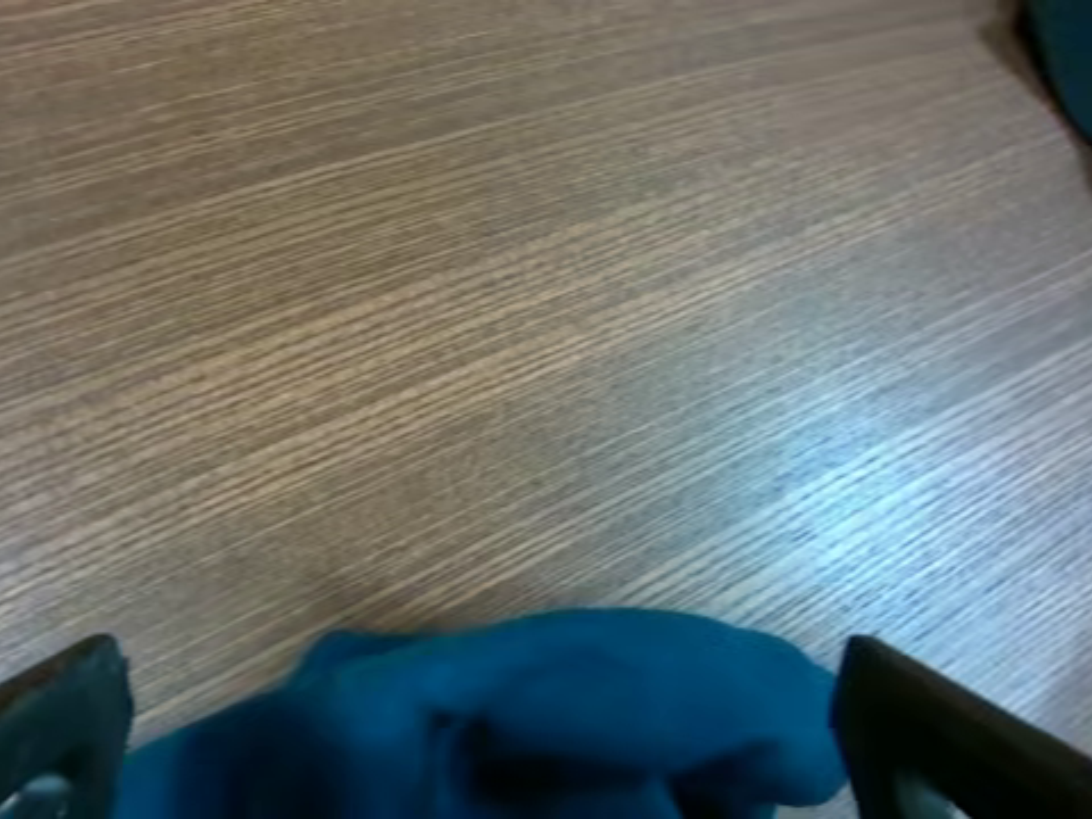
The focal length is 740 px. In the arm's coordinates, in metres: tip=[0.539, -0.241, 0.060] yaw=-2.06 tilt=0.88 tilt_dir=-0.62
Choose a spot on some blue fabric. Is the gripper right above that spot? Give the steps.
Blue fabric: at (601, 713)
Going straight down, the gripper lands at: (440, 692)
Error right in the picture ≈ 0.031 m
Error up in the picture ≈ -0.003 m
Picture right, in the arm's axes = (cos(yaw), sin(yaw)) = (cos(-2.06), sin(-2.06)) = (-0.470, -0.883)
Picture up, in the arm's axes = (-sin(yaw), cos(yaw)) = (0.883, -0.470)
Move = error right × picture right + error up × picture up = 0.031 × (-0.470, -0.883) + (-0.003) × (0.883, -0.470) = (-0.017, -0.026) m
Goal = tip + move = (0.539, -0.241) + (-0.017, -0.026) = (0.522, -0.267) m
Distance to move = √((-0.017)² + (-0.026)²) = 0.031 m
Lined up (within 0.02 m)? 0.031 ≥ 0.02, so no
